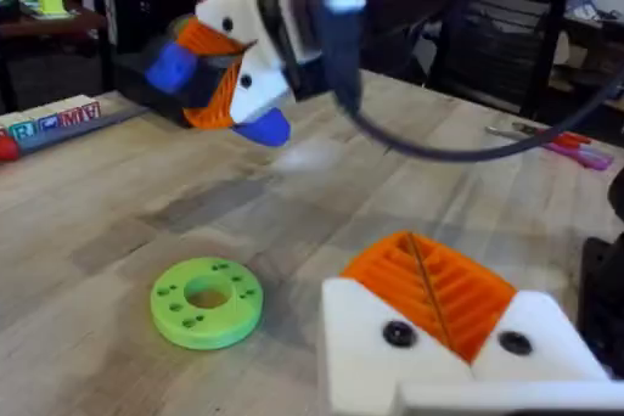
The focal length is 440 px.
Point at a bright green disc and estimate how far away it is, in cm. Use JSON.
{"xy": [206, 292], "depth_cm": 37.5}
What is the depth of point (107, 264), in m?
0.394
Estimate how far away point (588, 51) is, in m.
1.749
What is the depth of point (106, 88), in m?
2.724
